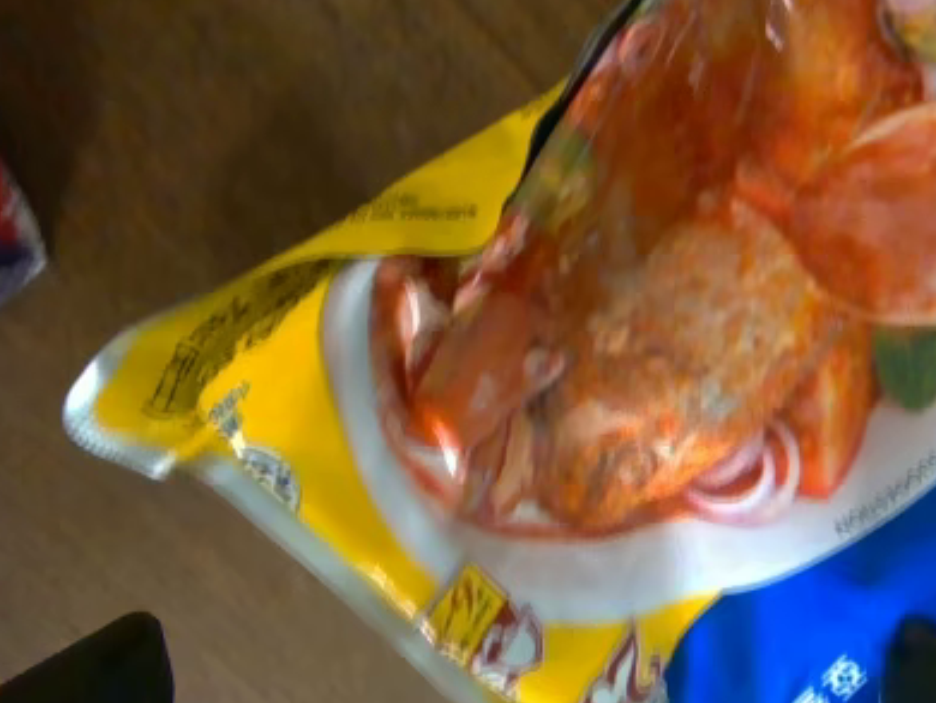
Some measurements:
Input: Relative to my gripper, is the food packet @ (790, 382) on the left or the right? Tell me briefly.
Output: For the food packet @ (790, 382), it's right.
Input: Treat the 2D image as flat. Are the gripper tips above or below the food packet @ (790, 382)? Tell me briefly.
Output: The gripper tips appear below the food packet @ (790, 382) in the 2D image.
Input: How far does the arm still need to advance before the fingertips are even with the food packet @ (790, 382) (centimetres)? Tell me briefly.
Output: Roughly 3.4cm ahead of the tips.
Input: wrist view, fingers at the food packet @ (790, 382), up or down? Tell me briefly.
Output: Go up.
